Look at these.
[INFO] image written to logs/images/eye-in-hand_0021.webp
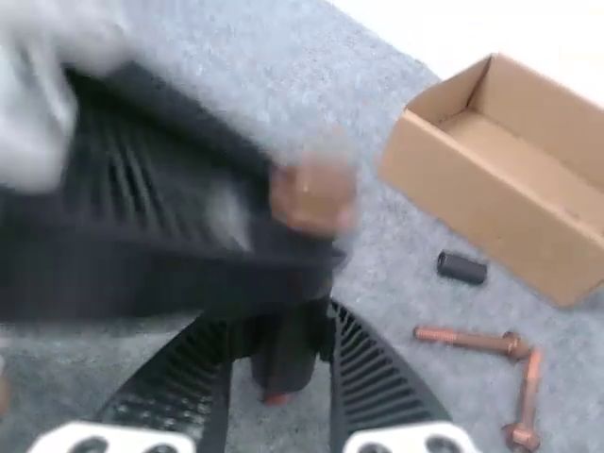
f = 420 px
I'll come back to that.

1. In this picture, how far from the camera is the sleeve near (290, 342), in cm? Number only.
11.8
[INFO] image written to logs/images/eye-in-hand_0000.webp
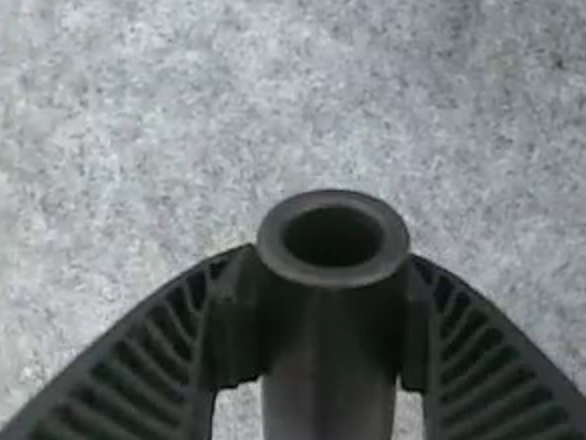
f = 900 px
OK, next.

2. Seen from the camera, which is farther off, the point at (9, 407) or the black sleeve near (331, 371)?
point at (9, 407)
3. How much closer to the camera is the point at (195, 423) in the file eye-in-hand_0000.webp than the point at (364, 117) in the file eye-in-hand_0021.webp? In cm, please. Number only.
33.2
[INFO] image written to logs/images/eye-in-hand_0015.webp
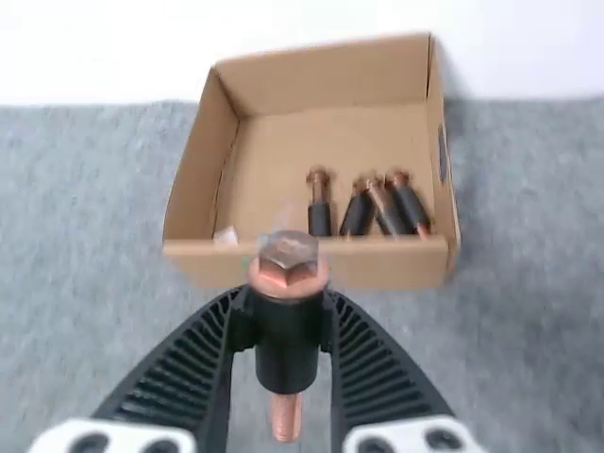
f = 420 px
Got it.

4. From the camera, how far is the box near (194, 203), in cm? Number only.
33.5
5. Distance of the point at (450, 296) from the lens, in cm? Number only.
29.7
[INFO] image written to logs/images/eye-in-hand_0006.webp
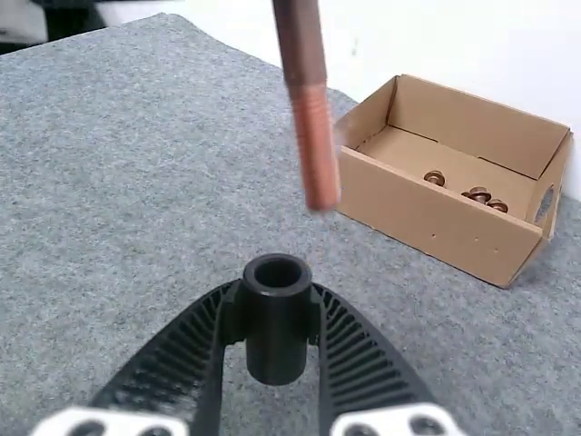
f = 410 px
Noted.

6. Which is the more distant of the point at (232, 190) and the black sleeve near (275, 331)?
point at (232, 190)
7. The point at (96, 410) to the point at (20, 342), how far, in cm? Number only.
24.7
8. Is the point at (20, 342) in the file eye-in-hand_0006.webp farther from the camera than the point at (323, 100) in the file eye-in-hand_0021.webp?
no
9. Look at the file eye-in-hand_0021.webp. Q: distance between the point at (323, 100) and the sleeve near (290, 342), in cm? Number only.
36.3
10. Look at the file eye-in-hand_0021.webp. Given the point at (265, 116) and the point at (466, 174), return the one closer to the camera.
point at (466, 174)
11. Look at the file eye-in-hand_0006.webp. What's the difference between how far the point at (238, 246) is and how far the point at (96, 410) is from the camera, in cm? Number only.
27.0
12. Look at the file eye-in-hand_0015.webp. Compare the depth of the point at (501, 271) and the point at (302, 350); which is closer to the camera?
point at (302, 350)
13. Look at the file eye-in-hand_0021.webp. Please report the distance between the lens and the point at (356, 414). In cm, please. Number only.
8.3
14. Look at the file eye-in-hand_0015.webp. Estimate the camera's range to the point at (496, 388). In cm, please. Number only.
26.3
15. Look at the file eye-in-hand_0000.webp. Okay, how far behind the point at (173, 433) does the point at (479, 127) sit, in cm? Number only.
9.1
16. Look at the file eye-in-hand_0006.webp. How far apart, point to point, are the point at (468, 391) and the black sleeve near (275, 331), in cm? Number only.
21.2
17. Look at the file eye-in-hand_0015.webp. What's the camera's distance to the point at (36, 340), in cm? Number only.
34.5
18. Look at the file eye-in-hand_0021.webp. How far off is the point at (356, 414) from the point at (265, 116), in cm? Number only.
35.6
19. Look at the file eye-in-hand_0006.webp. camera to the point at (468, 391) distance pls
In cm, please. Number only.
27.4
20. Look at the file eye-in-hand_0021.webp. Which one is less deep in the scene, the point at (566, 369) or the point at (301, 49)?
point at (566, 369)
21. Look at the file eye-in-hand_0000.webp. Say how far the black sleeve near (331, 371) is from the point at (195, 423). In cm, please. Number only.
2.5
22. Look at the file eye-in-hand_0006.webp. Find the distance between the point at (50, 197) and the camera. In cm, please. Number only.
36.6
